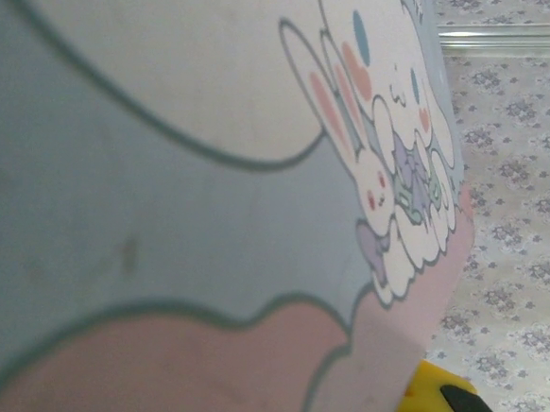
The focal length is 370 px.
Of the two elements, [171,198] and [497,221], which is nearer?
[171,198]

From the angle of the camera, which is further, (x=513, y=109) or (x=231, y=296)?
(x=513, y=109)

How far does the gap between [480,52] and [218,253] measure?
800 millimetres

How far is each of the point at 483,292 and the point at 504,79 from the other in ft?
1.27

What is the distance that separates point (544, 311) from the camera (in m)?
0.59

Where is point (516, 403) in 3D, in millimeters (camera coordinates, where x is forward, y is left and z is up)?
(576, -386, -316)

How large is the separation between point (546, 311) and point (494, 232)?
14.5 cm

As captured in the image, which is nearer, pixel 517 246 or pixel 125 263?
pixel 125 263

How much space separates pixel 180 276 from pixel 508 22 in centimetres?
77.2

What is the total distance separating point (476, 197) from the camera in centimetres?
64.6

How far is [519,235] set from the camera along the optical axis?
616 mm

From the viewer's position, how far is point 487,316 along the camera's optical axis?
60.9cm

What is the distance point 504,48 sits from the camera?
2.189 feet

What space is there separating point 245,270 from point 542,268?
709 millimetres

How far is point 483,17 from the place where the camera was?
0.62 m

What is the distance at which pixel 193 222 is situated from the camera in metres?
0.05

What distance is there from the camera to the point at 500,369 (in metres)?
0.59

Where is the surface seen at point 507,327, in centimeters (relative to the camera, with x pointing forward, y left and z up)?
(59.8, -38.3, -20.0)

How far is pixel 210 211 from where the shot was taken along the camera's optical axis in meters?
0.05

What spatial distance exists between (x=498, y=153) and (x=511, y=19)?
224mm

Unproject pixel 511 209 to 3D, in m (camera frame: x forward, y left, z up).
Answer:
(0.626, -0.409, -0.006)
